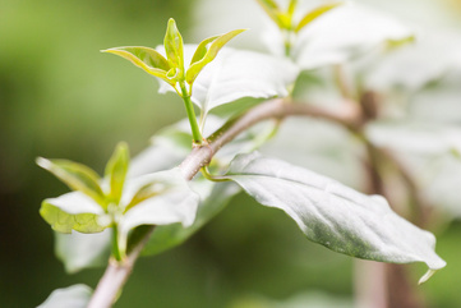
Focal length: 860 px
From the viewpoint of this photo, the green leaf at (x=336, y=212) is 9.1 inches away.
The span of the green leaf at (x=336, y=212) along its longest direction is 2.5 inches.
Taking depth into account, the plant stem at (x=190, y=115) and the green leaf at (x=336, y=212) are 1.9 inches apart.
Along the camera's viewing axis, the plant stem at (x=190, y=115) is 9.0 inches out.
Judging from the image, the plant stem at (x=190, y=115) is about 0.7 inches long.
